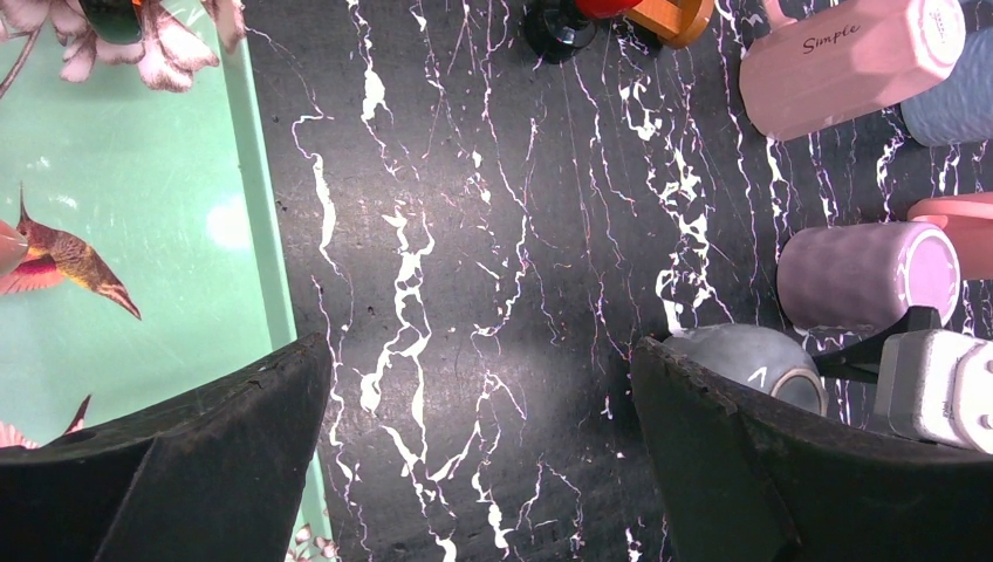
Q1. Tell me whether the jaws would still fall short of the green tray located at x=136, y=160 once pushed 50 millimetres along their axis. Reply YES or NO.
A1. YES

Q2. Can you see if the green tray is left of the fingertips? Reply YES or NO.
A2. YES

